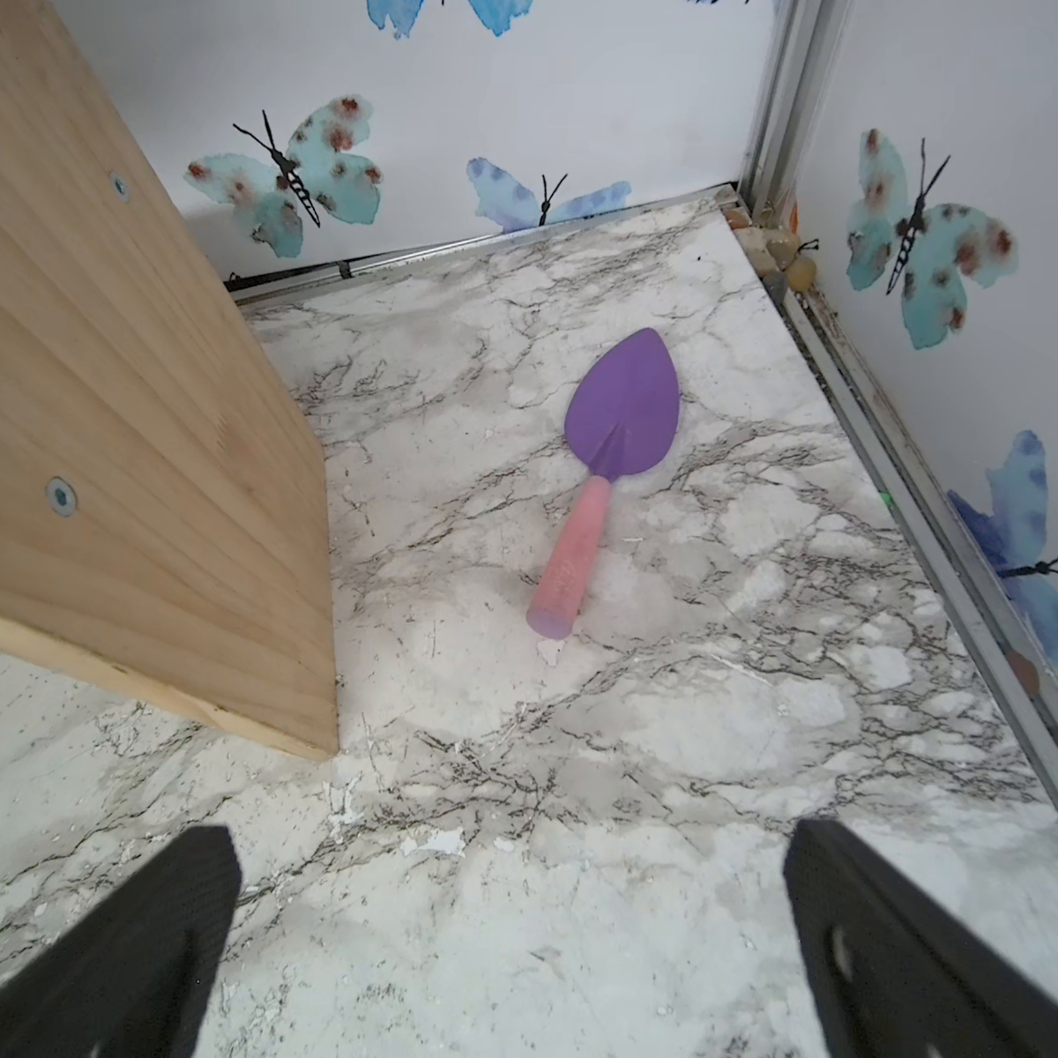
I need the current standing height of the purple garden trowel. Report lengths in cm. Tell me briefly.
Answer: As it sits, the purple garden trowel is 3.8 cm tall.
